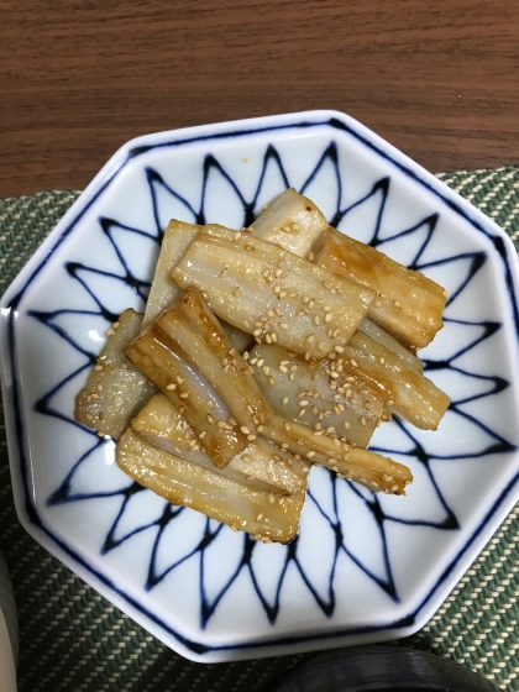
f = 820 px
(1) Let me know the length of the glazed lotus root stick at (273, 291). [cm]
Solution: 5.5 centimeters.
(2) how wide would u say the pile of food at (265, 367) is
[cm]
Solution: 11.2 centimeters.
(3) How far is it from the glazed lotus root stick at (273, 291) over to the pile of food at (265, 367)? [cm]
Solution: 2.4 centimeters.
